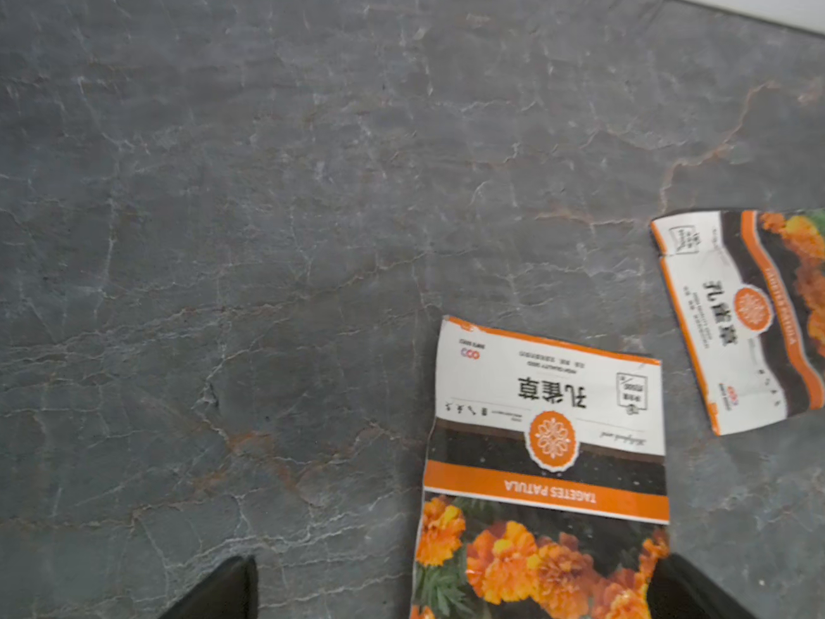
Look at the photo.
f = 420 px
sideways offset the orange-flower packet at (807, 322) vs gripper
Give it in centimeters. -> right 20.1 cm
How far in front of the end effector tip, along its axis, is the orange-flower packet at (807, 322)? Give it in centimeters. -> 15.2 cm
